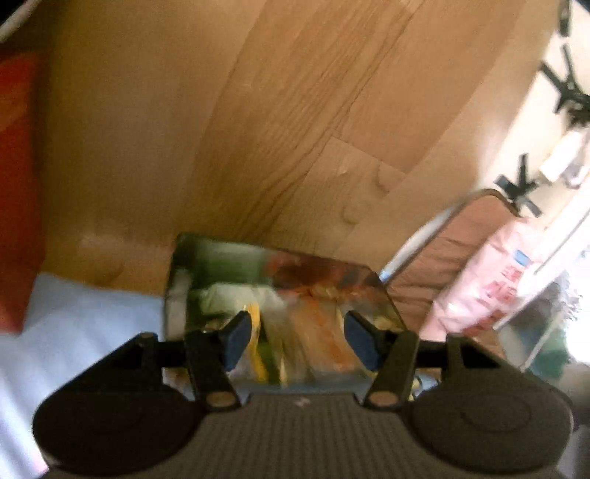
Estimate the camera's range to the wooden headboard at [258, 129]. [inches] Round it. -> 7
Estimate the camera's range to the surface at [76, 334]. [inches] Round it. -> 7
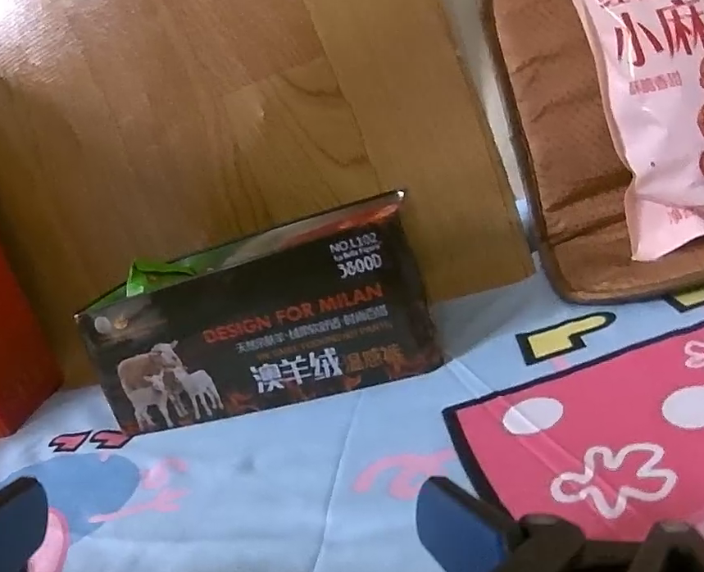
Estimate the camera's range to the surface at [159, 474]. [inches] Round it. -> 11
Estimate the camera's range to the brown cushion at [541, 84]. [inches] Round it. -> 16
